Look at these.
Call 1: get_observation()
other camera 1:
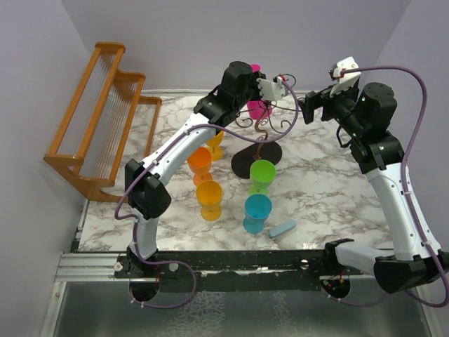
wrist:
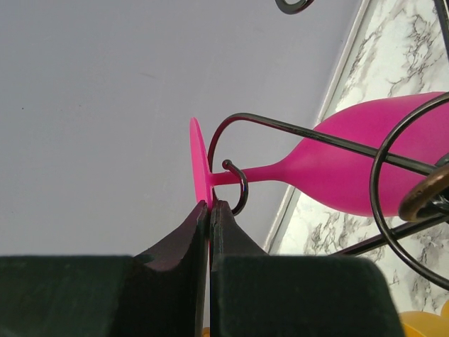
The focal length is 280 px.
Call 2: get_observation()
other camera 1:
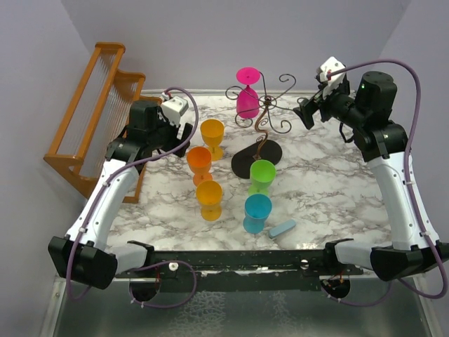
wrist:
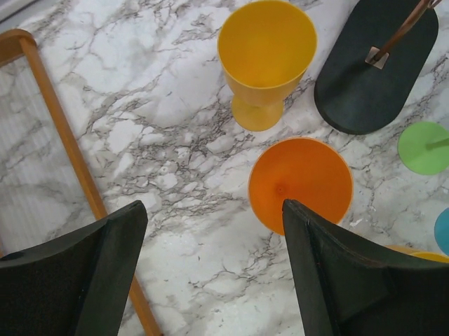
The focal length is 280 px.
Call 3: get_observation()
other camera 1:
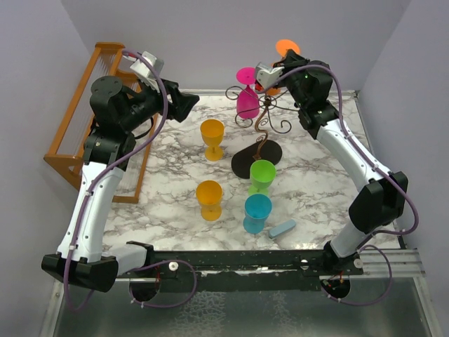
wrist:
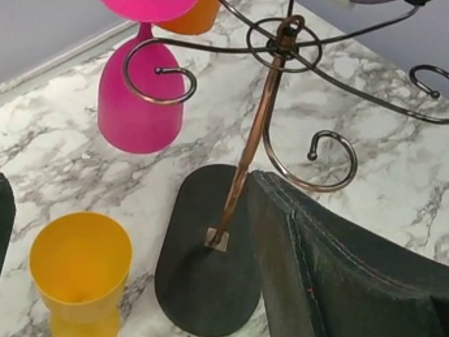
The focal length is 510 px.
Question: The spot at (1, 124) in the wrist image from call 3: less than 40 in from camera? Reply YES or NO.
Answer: YES

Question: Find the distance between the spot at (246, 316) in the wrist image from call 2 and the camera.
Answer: 14.7 in

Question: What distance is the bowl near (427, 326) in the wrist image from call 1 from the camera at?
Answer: 8.8 in

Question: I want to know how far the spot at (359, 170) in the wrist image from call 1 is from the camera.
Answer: 6.1 in

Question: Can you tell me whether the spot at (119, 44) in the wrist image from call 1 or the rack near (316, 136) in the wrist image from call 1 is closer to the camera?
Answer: the rack near (316, 136) in the wrist image from call 1

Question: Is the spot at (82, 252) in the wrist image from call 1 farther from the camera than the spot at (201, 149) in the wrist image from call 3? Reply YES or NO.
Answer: NO

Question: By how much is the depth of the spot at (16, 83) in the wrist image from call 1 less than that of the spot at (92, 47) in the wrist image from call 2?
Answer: 3.5 in

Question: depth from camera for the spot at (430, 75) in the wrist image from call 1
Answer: 14.6 in

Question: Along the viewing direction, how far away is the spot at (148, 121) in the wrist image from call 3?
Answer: 17.3 in

